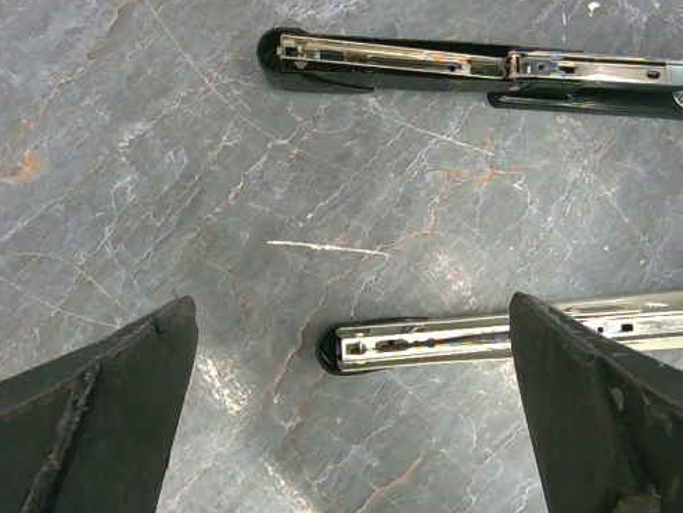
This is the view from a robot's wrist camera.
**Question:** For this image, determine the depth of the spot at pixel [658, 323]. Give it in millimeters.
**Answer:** Roughly 307 millimeters.

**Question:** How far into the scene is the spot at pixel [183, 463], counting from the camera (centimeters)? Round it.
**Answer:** Roughly 29 centimeters.

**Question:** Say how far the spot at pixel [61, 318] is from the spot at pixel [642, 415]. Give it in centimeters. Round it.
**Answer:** Roughly 29 centimeters.

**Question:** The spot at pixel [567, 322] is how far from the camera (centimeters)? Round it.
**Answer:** Roughly 12 centimeters.

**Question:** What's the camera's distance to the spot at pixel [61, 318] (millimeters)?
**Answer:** Roughly 291 millimeters.

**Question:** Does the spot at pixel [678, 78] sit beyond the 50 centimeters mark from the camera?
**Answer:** No.

